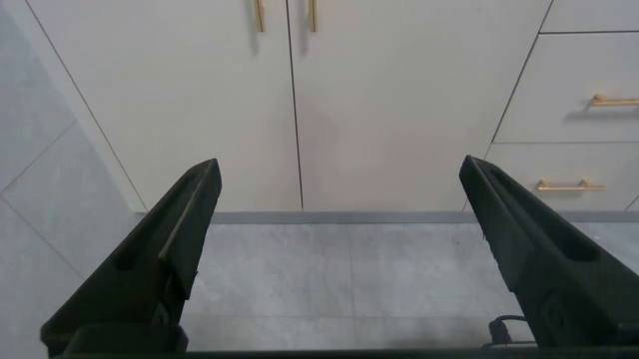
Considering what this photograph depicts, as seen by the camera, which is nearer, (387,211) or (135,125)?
(135,125)

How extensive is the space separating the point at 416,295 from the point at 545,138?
458 mm

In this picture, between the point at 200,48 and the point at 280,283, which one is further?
the point at 280,283

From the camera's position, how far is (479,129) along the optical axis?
66.1 centimetres

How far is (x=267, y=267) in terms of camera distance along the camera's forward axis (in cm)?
87.7

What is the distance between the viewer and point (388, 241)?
3.047 feet

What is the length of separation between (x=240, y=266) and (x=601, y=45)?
896 mm

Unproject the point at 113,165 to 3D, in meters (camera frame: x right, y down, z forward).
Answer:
(-0.461, -0.038, 0.728)

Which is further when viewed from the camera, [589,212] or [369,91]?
[589,212]

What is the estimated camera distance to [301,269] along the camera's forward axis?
86.9 cm

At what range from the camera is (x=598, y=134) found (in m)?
0.68

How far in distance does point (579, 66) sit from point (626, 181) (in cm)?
42.3

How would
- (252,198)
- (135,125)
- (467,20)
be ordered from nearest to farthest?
(467,20)
(135,125)
(252,198)

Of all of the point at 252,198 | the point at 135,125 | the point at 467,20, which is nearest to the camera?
the point at 467,20

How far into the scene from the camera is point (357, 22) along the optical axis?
1.679 ft

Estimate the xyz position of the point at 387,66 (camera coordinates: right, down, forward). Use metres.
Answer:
(0.121, -0.202, 0.565)

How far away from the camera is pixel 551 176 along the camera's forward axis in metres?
0.76

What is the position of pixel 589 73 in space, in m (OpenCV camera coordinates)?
(0.488, -0.195, 0.577)

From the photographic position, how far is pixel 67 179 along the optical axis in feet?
2.04

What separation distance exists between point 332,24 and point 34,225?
0.61 meters

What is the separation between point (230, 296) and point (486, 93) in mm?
731

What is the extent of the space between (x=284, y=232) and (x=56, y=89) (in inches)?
24.58

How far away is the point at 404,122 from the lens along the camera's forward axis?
64.9cm
